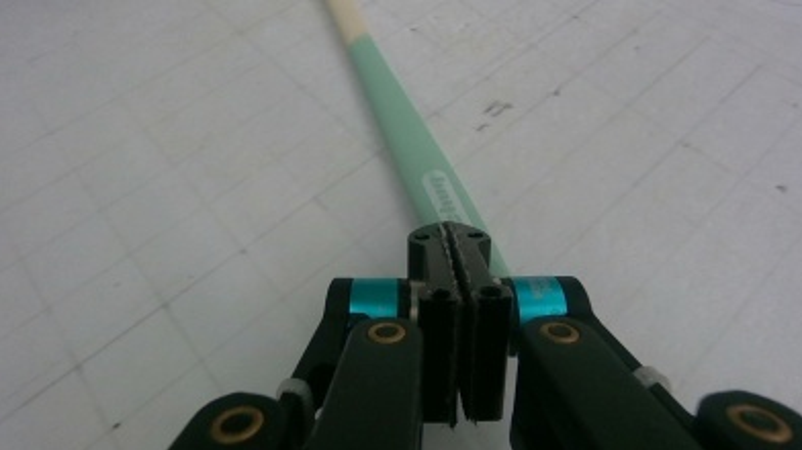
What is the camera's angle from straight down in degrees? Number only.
31

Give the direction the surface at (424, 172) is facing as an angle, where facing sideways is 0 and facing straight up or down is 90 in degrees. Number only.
87

